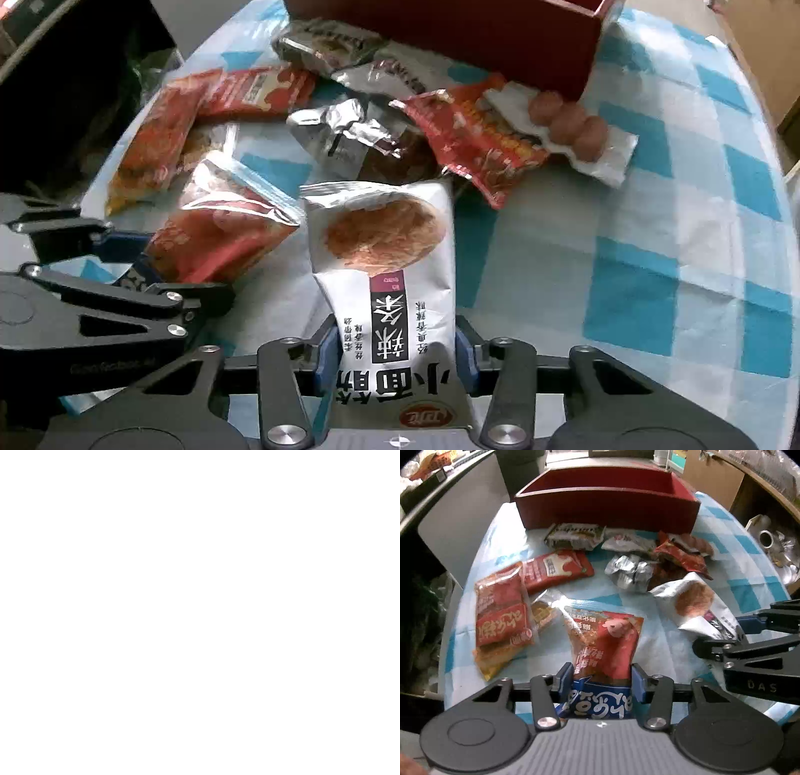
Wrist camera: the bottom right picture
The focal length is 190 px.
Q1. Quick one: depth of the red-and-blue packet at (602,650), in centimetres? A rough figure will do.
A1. Roughly 15 centimetres from the viewpoint.

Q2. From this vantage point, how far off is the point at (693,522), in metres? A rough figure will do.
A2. About 0.24 metres from the camera.

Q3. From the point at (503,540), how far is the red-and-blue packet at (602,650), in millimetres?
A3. 263 millimetres

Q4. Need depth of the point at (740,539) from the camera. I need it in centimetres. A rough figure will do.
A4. Estimated at 27 centimetres.

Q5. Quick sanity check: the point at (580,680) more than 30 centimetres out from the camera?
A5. No.

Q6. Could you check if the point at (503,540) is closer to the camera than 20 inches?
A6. Yes.

